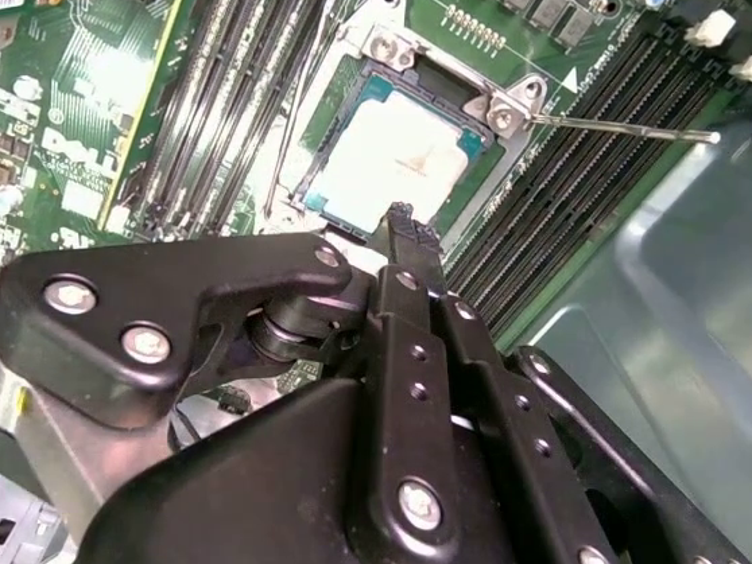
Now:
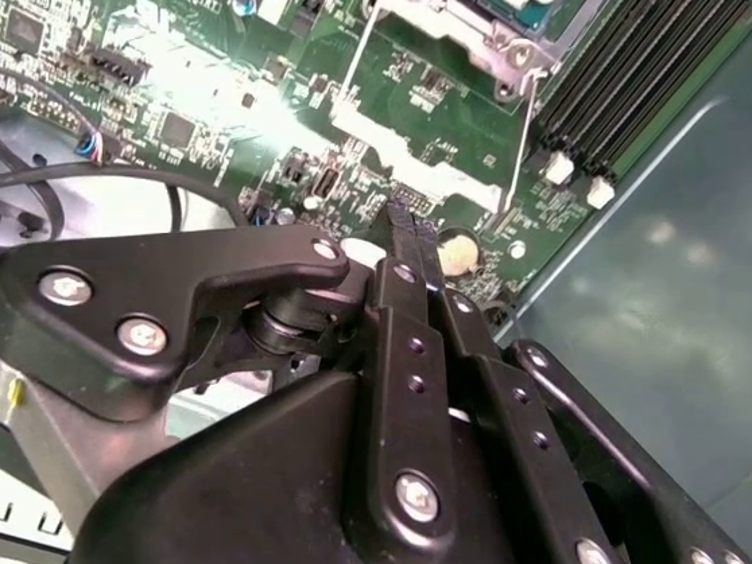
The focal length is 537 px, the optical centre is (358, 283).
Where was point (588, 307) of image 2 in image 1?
hidden
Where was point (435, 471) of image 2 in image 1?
on the gripper
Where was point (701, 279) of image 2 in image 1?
hidden
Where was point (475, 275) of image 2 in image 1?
hidden
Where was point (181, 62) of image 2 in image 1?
hidden
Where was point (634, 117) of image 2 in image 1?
[504, 313]
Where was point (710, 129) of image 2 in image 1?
[564, 334]
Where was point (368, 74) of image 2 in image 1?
hidden
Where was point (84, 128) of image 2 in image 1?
hidden
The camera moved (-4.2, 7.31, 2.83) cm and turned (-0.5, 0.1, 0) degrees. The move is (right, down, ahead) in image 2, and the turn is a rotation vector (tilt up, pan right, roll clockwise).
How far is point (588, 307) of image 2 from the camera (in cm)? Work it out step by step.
Match in image 1: hidden, so can't triangulate
Estimated depth: about 20.8 cm
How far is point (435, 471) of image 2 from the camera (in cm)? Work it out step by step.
Match in image 1: it moves with the camera, so can't triangulate
Estimated depth: about 6.8 cm
